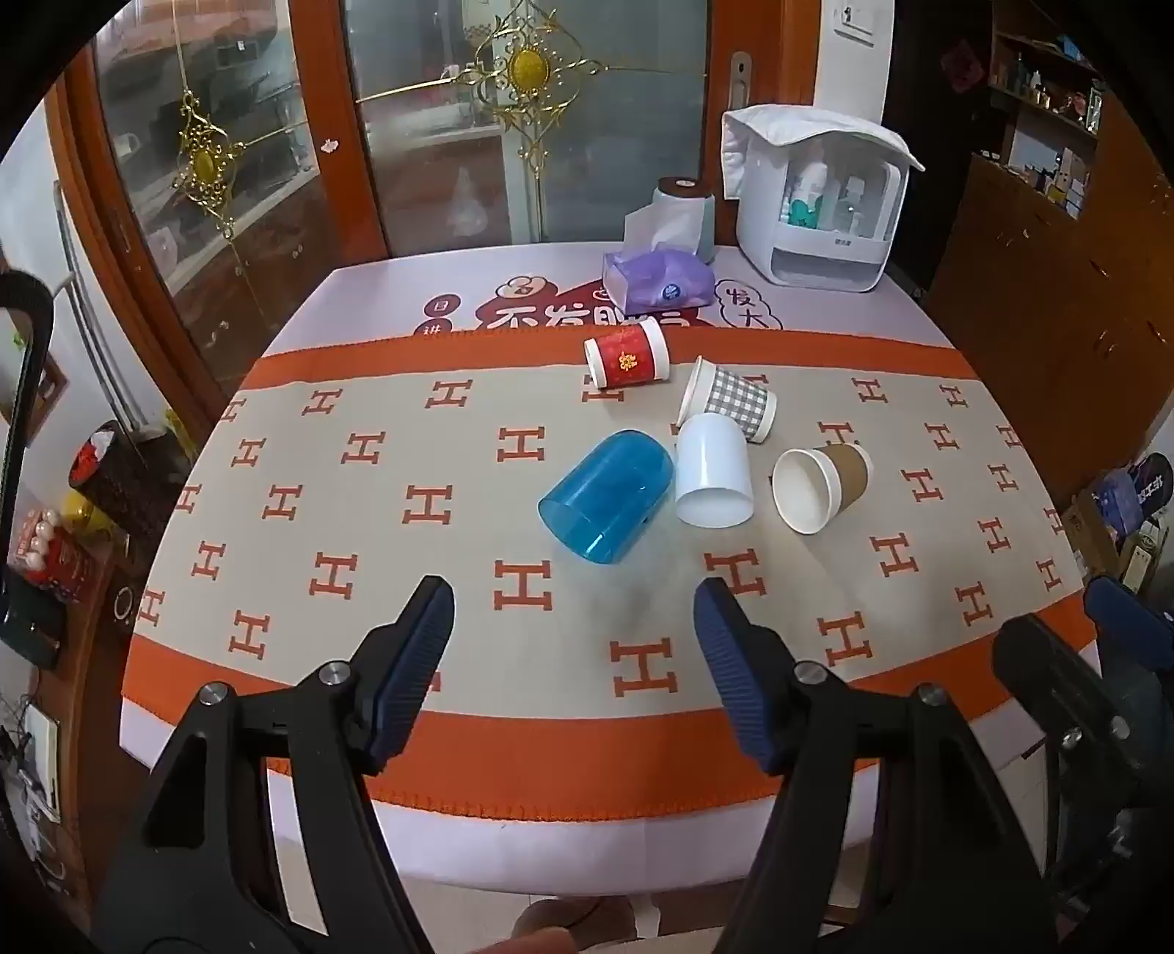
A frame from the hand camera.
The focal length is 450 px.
**Question:** Once the picture is rotated 180 degrees, which would have the larger top-origin y pixel value, the purple tissue pack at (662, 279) or the white plastic cup at (715, 494)?
**Answer:** the purple tissue pack

**Question:** A time-of-flight sensor at the camera times light round trips. Which gives the shorter round trip: the blue cup at (596, 511) or the purple tissue pack?
**Answer:** the blue cup

**Question:** If a horizontal line sweeps down the photo from its top edge, which would it touch first, the red paper cup at (633, 356) or the blue cup at (596, 511)?
**Answer:** the red paper cup

**Question:** Suppose someone insists the white plastic cup at (715, 494) is not farther from the camera than the purple tissue pack. Are they wrong or right?
**Answer:** right

